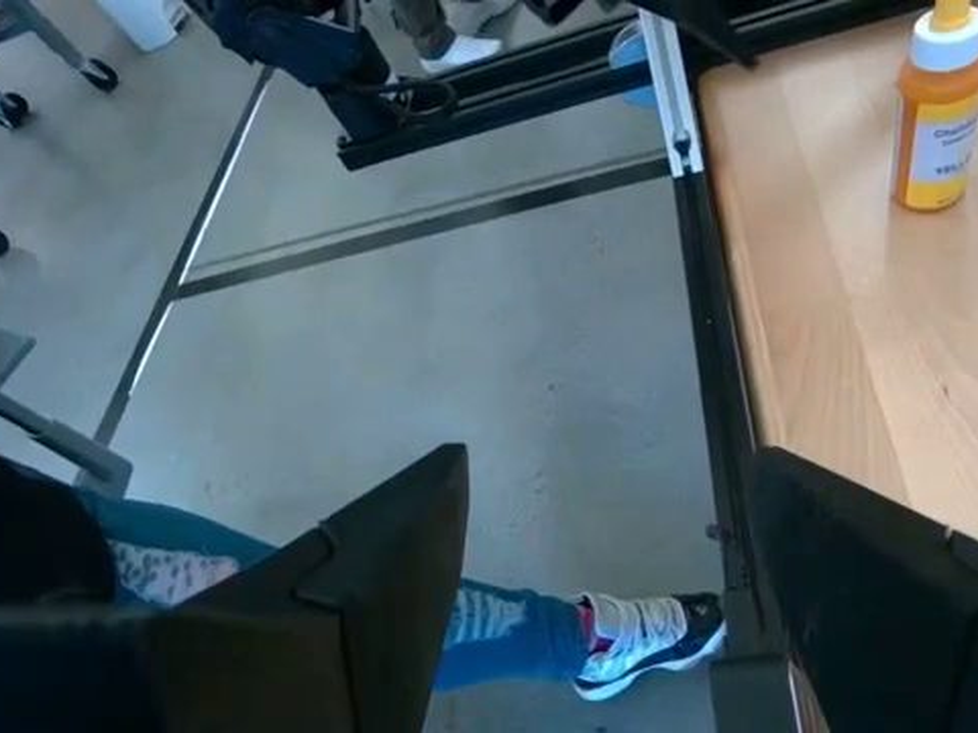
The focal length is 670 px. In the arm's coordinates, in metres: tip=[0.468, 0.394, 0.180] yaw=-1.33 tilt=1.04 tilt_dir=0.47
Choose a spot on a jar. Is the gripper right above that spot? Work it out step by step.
Jar: pixel (944, 102)
Where the gripper would land: (739, 656)
Gap right in the picture: about 0.127 m
Gap up in the picture: about 0.219 m
Picture right, in the arm's axes = (cos(yaw), sin(yaw)) = (cos(-1.33), sin(-1.33)) = (0.238, -0.971)
Picture up, in the arm's axes = (-sin(yaw), cos(yaw)) = (0.971, 0.238)
Move = gap right * picture right + gap up * picture up = 0.127 * (0.238, -0.971) + 0.219 * (0.971, 0.238) = (0.243, -0.071) m
Target = tip + move = (0.468, 0.394) + (0.243, -0.071) = (0.711, 0.323) m
Distance to move = sqrt(0.243^2 + (-0.071)^2) = 0.253 m
Lined up (within 0.02 m)? 0.253 >= 0.02, so no
